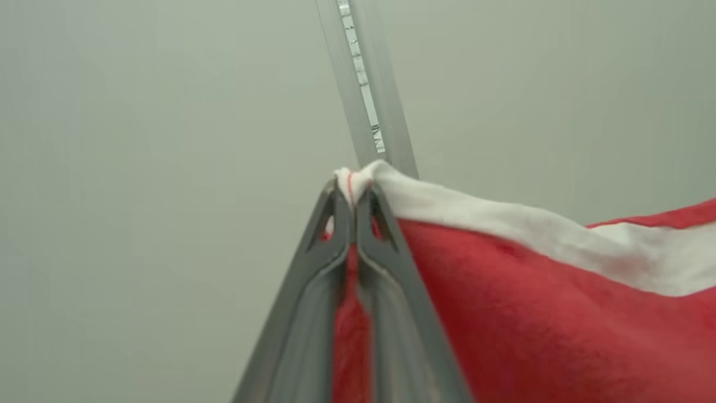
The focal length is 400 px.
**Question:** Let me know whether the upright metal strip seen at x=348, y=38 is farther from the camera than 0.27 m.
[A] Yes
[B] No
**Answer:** A

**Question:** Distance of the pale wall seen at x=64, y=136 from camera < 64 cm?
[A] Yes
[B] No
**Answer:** A

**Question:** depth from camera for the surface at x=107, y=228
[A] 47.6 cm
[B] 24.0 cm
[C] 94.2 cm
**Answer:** A

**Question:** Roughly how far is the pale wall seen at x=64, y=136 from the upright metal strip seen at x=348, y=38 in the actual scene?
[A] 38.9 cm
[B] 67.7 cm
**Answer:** A

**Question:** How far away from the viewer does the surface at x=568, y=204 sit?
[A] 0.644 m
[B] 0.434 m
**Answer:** A

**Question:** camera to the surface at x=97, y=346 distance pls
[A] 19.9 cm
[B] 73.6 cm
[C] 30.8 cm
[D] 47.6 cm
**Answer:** D

